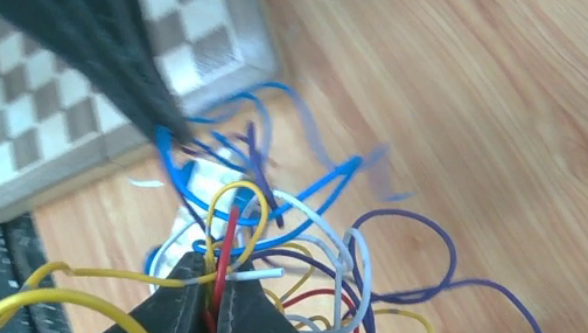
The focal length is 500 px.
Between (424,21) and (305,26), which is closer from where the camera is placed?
(424,21)

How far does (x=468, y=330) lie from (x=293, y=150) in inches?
6.03

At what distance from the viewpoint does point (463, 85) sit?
1.051 feet

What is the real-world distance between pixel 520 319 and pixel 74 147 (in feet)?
1.052

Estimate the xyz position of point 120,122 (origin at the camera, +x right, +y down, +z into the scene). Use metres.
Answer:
(-0.128, -0.033, 0.361)

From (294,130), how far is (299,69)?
0.043 m

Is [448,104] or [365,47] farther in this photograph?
[365,47]

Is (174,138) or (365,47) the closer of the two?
(174,138)

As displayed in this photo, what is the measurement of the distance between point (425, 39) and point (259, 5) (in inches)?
4.35

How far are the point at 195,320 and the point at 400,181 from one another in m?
0.241

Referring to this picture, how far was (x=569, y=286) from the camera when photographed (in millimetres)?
282

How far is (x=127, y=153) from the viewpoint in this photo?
14.23 inches

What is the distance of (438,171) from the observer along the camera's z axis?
1.031 feet

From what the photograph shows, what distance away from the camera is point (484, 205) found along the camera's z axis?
0.303 m

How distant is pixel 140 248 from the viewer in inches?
14.35

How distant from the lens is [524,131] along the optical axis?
0.305 meters

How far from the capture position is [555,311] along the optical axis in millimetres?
281

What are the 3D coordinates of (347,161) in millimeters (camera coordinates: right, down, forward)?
(33, -2, 331)

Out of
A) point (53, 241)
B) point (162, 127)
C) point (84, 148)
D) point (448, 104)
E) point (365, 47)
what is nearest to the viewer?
point (162, 127)

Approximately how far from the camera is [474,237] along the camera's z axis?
30.1cm

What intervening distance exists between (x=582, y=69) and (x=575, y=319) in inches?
5.38

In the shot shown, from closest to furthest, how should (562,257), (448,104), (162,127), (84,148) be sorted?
1. (162,127)
2. (562,257)
3. (448,104)
4. (84,148)

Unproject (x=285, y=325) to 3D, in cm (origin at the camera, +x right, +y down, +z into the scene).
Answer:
(-0.2, 2.9, 9.0)
